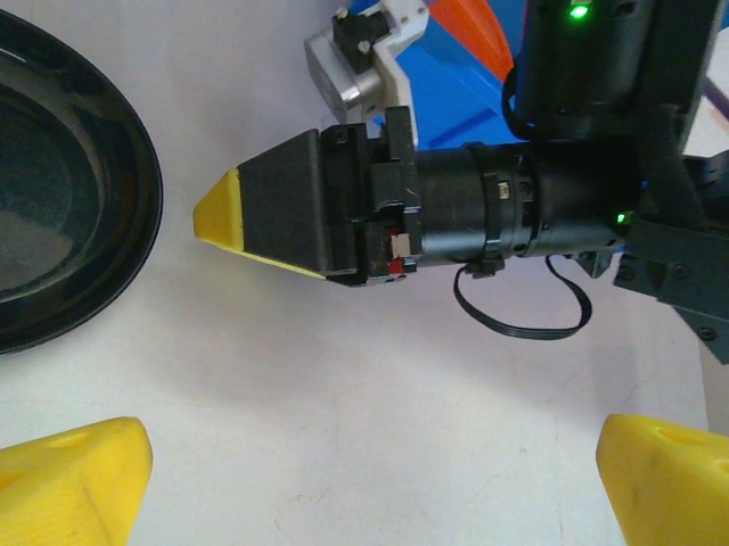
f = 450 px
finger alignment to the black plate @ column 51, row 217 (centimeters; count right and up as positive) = (-14, 1)
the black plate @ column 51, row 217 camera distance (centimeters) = 19
